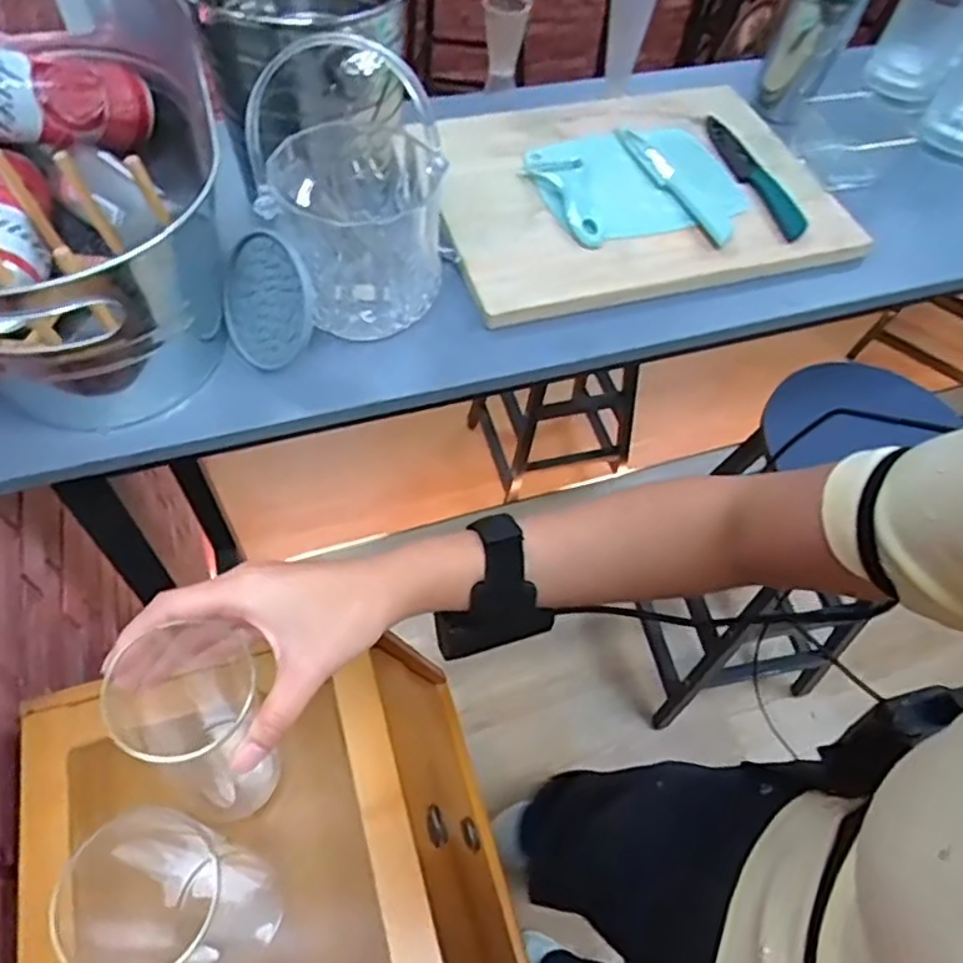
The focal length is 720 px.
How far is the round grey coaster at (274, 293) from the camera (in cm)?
52.7
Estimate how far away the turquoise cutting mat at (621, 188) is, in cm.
68.2
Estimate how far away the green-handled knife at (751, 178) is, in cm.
69.7
